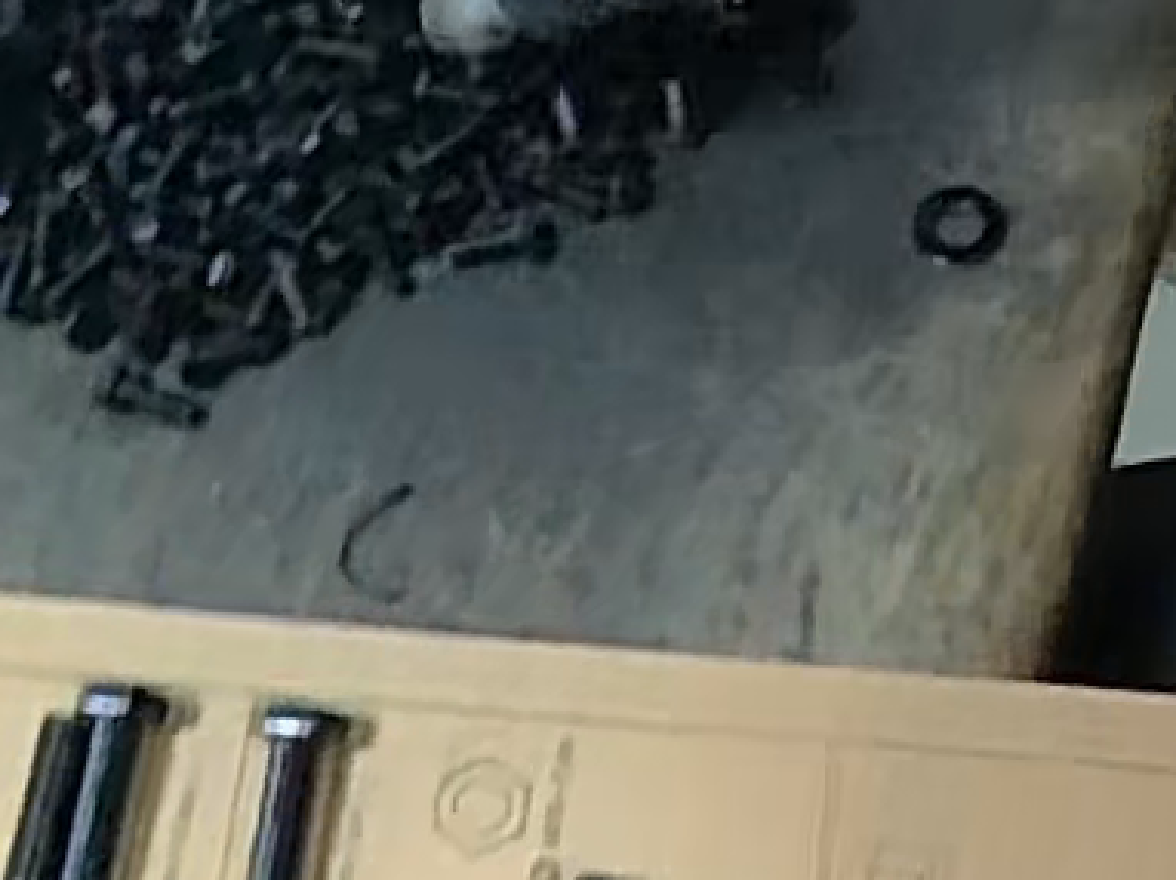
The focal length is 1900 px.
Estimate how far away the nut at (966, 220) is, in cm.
39.6
